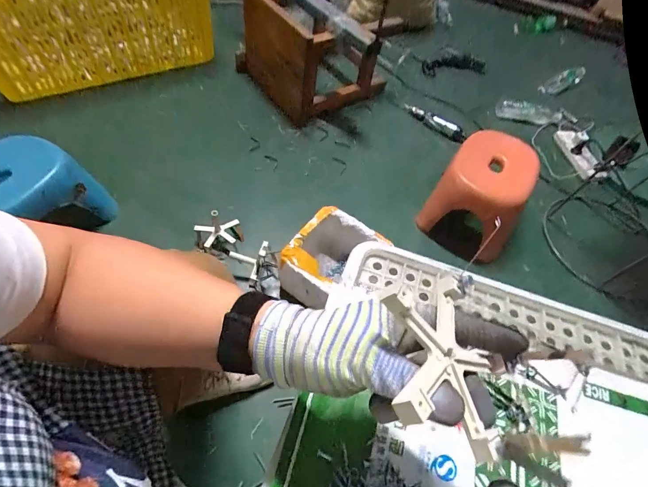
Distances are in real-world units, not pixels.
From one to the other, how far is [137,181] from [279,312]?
1305mm

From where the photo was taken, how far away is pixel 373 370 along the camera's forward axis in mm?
212

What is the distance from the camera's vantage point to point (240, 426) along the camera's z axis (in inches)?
26.48

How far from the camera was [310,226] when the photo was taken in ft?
2.547

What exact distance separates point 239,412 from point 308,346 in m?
0.549

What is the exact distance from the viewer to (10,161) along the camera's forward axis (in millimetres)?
747

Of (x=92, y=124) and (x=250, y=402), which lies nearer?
(x=250, y=402)

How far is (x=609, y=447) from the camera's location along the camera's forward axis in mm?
342

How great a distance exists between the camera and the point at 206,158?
1.252m

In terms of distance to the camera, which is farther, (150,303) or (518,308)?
(518,308)

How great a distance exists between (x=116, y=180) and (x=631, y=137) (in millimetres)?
1814

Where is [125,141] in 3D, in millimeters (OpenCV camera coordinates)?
(-713, -367, 1243)

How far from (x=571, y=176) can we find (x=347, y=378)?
124.7cm

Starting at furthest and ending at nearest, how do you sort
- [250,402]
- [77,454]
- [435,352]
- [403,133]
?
[403,133], [250,402], [77,454], [435,352]

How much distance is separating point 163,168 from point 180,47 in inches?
24.36

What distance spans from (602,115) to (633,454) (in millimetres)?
1191

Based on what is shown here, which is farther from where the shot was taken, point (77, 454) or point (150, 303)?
point (77, 454)

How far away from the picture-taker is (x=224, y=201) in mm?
1359

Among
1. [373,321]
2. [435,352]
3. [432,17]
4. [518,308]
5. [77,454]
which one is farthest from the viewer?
[432,17]

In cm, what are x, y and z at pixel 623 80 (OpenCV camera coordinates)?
(101.2, -55.1, 117.6)

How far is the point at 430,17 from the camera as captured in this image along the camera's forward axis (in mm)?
1407

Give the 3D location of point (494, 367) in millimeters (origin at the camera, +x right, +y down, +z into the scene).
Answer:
(115, 83, 234)

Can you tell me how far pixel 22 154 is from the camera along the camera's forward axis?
749 millimetres
